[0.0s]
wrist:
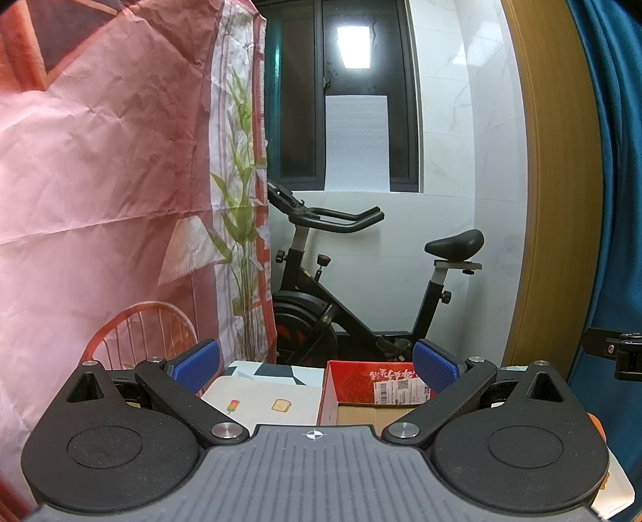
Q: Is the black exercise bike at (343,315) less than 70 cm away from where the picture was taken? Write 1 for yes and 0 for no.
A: 0
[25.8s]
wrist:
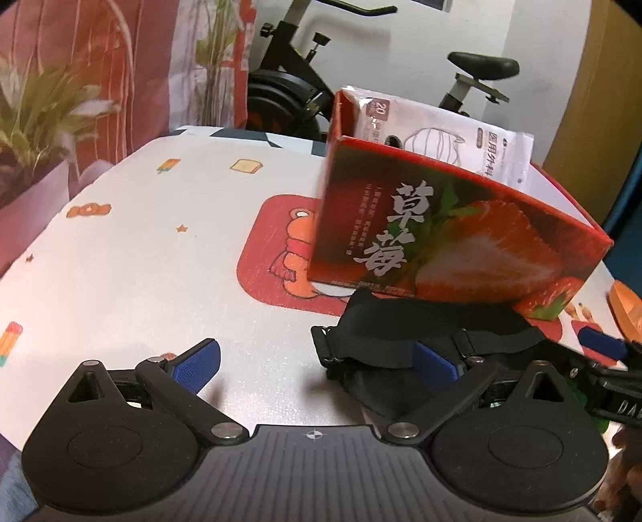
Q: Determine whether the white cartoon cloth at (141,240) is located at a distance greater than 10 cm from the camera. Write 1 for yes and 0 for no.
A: 1
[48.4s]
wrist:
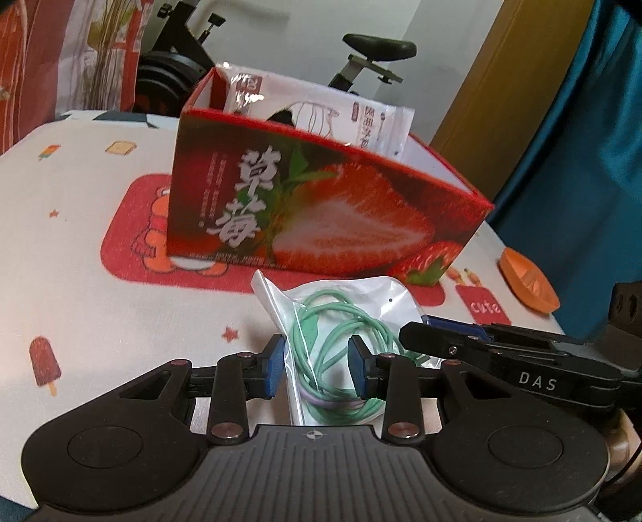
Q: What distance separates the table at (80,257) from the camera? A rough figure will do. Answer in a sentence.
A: The camera is separated from the table at (80,257) by 19 cm.
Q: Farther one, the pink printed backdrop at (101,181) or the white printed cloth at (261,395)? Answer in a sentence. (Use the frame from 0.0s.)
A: Measured from the camera, the farther of the pink printed backdrop at (101,181) and the white printed cloth at (261,395) is the white printed cloth.
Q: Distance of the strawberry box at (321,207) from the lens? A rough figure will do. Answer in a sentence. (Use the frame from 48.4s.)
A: In camera coordinates, the strawberry box at (321,207) has a depth of 23 cm.
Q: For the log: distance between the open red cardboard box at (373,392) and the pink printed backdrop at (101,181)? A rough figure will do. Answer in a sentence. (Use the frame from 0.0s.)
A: The segment joining the open red cardboard box at (373,392) and the pink printed backdrop at (101,181) has a length of 65 cm.
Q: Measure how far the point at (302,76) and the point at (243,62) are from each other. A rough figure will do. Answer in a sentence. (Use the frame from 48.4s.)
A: The vector from the point at (302,76) to the point at (243,62) has a length of 24 cm.
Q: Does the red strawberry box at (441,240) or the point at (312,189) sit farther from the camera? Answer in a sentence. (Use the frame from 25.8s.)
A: Out of the red strawberry box at (441,240) and the point at (312,189), the one further from the camera is the point at (312,189).
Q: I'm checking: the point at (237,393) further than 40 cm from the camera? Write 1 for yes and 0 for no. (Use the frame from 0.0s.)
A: 1
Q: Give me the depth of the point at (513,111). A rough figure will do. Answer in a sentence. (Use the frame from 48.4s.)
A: Measured from the camera, the point at (513,111) is 64 cm away.
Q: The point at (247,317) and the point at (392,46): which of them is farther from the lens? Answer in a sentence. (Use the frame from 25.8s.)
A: Out of the point at (247,317) and the point at (392,46), the one further from the camera is the point at (392,46).
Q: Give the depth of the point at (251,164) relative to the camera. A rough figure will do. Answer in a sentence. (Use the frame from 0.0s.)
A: In camera coordinates, the point at (251,164) has a depth of 88 cm.
